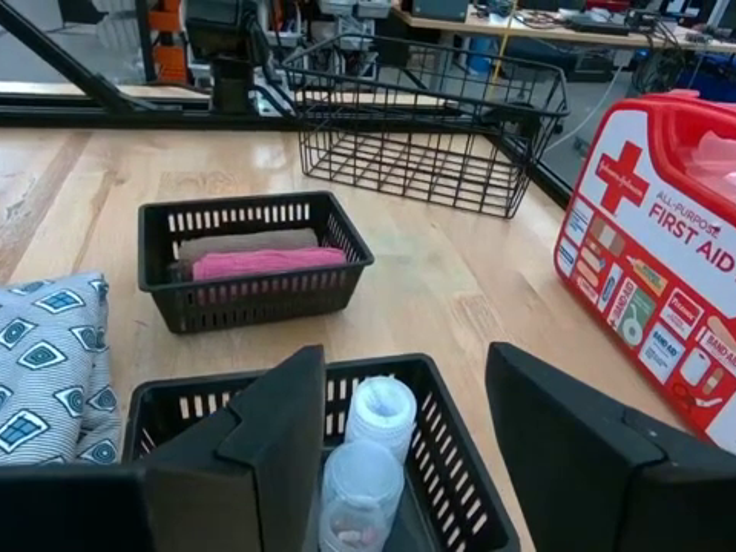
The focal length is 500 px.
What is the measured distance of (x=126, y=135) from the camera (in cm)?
62.9

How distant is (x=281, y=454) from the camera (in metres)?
0.07

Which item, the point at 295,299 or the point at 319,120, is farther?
the point at 319,120

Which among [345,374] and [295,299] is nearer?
[345,374]

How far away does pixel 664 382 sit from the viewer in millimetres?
337

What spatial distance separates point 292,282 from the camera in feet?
1.12

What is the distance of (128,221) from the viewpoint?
46.2cm

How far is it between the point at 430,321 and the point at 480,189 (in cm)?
26.9

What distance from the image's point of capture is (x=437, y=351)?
358 mm

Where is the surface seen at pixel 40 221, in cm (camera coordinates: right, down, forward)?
(-30.0, -5.0, 44.7)

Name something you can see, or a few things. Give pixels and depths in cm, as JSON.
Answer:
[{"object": "brown block", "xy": [246, 243], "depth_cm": 38.8}, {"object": "pink block", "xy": [270, 262], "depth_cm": 34.9}]

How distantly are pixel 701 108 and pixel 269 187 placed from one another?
1.299ft

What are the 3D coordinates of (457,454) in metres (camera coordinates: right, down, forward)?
(0.042, 0.085, 0.234)

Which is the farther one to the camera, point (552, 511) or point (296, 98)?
point (296, 98)

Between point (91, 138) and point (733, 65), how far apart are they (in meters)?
3.47

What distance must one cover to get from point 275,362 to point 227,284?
0.06 m

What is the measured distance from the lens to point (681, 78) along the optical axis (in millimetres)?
2870

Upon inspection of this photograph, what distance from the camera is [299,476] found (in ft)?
0.26
